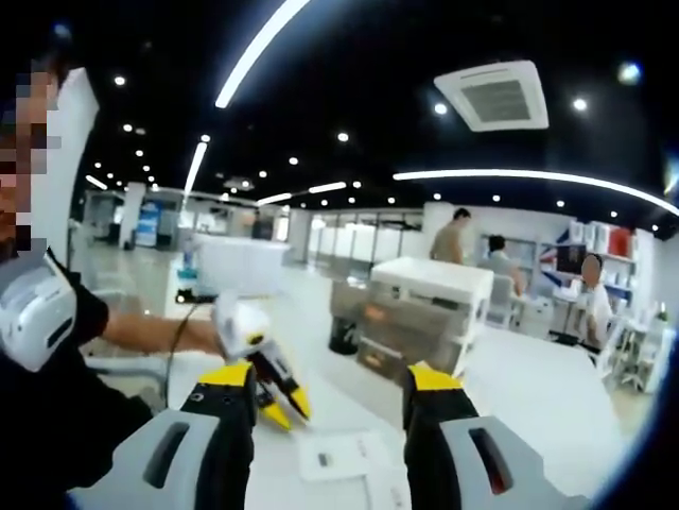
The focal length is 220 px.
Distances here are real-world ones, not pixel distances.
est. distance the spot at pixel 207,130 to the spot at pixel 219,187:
246 cm
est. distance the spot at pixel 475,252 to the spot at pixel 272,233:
478 cm
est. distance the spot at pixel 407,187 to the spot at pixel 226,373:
526 cm
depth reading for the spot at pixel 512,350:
56 cm
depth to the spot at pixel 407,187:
473 cm
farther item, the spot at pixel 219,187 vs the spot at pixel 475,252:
the spot at pixel 219,187
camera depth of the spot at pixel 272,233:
542 cm
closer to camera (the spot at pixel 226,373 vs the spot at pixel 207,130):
the spot at pixel 226,373
